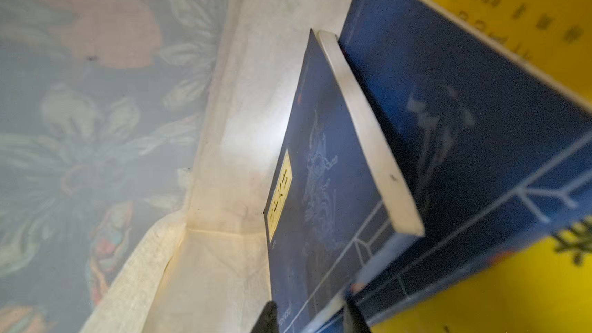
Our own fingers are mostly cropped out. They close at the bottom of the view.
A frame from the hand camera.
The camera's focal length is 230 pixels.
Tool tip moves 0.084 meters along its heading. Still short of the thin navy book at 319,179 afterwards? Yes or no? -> no
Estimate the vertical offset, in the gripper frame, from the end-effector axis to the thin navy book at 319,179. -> 0.040 meters up
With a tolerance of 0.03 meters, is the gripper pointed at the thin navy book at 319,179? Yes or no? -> no
